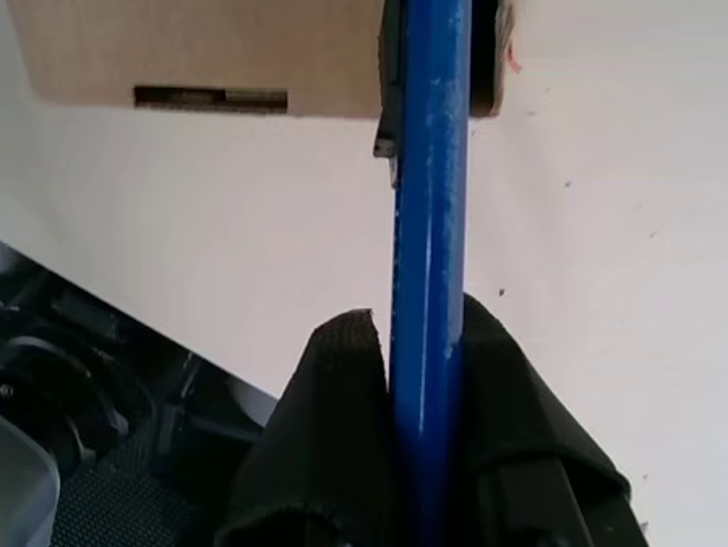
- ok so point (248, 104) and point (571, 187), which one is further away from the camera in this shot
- That would be point (571, 187).
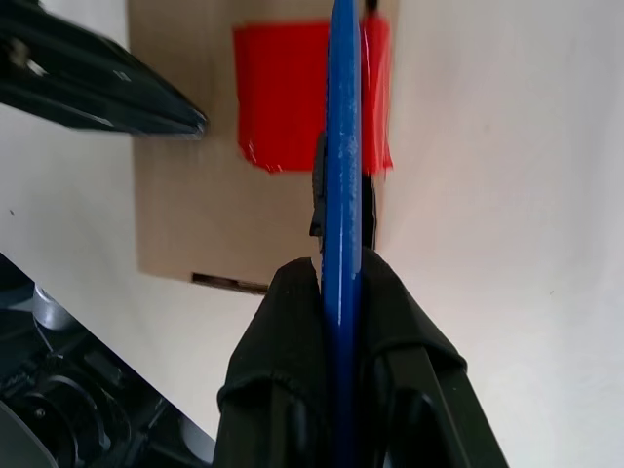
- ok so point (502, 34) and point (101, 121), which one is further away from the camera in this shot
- That would be point (502, 34).
